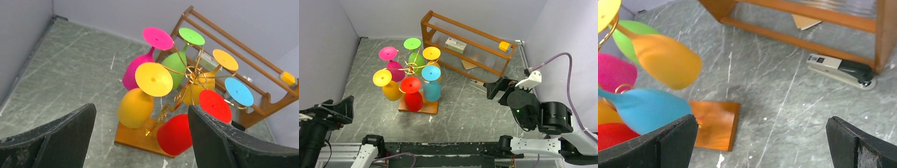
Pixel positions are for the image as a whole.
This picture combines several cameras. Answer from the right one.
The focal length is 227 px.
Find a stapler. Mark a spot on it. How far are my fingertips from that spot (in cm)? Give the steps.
Where the fingertips would meet: at (765, 119), depth ≈ 14.9 cm
Stapler: at (841, 70), depth ≈ 46.1 cm
Ahead = object depth - fingertip depth = 46.1 - 14.9 = 31.2 cm
Right of the fingertips ≈ 14.8 cm
Down from the fingertips ≈ -6.3 cm
Distance = √(ahead² + right² + down²) = √(31.2² + 14.8² + (-6.3)²) = 35.1 cm
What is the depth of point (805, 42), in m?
0.548
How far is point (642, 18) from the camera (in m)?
0.911
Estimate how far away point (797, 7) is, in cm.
41.9
